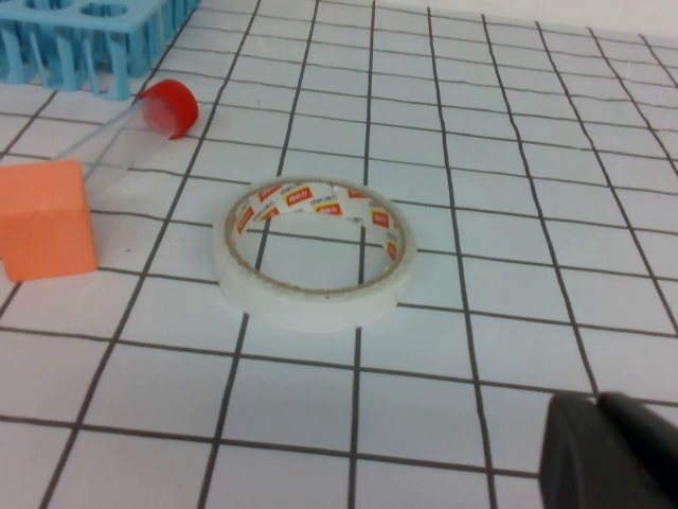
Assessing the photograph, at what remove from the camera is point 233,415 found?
0.814 feet

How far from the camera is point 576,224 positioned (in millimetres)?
368

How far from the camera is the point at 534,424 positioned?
0.262 meters

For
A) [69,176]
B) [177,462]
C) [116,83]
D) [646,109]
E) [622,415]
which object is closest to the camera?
[622,415]

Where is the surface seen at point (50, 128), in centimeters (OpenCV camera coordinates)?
(-16.3, -7.8, 37.7)

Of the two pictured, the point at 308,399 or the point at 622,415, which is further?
the point at 308,399

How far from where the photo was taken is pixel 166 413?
0.245 meters

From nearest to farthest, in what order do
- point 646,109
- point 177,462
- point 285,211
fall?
point 177,462 < point 285,211 < point 646,109

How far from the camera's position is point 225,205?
315 mm

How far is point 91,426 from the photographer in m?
0.237

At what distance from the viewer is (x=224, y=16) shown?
521 millimetres

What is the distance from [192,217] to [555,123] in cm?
27.1

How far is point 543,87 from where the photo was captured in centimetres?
49.5

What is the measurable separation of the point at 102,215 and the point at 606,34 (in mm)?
489

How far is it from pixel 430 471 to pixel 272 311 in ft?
0.304

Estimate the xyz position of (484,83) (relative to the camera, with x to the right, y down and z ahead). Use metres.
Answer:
(0.117, -0.136, 0.488)

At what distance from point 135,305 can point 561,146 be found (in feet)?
0.980

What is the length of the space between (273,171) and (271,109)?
0.069m

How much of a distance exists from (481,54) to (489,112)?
96mm

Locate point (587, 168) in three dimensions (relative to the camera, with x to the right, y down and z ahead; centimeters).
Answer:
(16.5, -6.0, 41.4)

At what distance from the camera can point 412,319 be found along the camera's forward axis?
297 mm

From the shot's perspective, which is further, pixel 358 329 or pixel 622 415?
pixel 358 329
